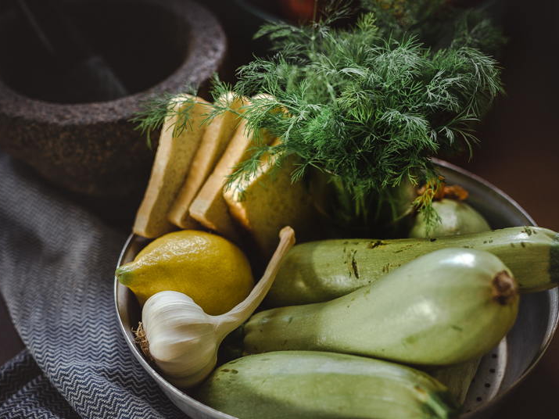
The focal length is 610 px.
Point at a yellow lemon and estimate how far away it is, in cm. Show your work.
Location: (191, 270)
Edge pixels: (120, 267), (252, 277)
Size in the image = √((252 − 120)² + (277 − 267)²) = 132 px
Actual size ≈ 7.8 cm
Distance = focal length × actual size ÷ size in the image = 610 × 7.8 ÷ 132 = 36.0 cm
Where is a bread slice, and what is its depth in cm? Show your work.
Location: (170, 168)
Edge pixels: (146, 237), (195, 98)
Size in the image = √((195 − 146)² + (237 − 98)²) = 147 px
Actual size ≈ 9.5 cm
Distance = focal length × actual size ÷ size in the image = 610 × 9.5 ÷ 147 = 39.4 cm
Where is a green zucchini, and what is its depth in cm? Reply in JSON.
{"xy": [388, 255], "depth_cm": 34.8}
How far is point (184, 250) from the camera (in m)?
0.356
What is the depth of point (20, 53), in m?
0.503
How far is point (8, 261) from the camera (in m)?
0.446
